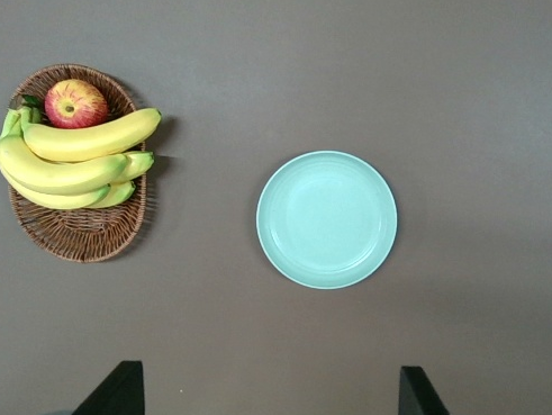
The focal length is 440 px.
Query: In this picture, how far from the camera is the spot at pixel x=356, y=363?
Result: Roughly 0.67 m from the viewpoint.
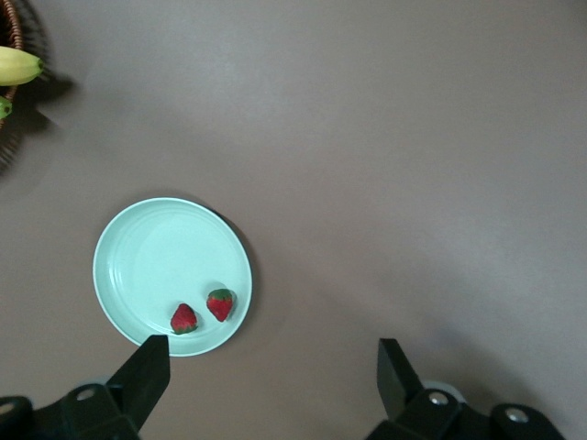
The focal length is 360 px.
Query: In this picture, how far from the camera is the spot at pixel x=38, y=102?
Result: Roughly 0.43 m from the viewpoint.
